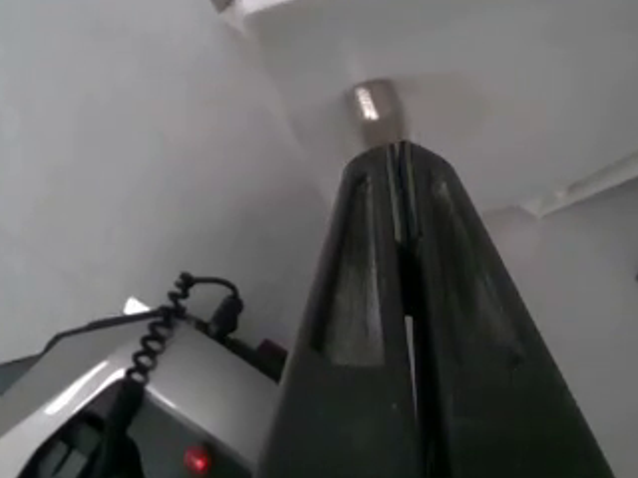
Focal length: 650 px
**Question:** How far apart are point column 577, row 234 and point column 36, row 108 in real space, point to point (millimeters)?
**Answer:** approx. 857 mm

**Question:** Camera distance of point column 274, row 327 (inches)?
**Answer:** approx. 38.1 in

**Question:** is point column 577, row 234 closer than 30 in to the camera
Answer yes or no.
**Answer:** no

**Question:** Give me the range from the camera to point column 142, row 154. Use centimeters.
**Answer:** approx. 102.2 cm

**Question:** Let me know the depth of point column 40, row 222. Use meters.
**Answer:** approx. 1.043 m

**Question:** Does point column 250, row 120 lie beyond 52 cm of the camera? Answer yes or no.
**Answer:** yes

